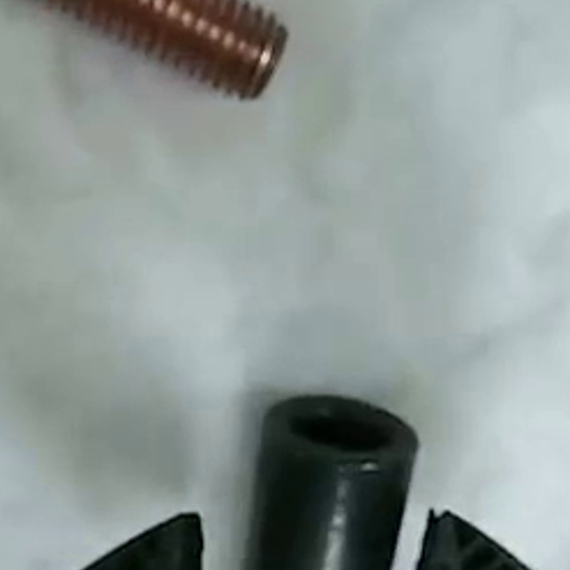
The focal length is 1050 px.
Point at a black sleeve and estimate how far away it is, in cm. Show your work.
Position in the image: (321, 552)
Edges: (248, 540), (391, 567)
Apparent size = √((391 - 248)² + (567 - 540)²) = 146 px
Actual size ≈ 1.7 cm
Depth = focal length × actual size / apparent size = 1050 × 1.7 / 146 = 12.2 cm
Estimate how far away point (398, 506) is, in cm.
12.3
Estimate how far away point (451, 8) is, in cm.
11.2
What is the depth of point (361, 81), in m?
0.114
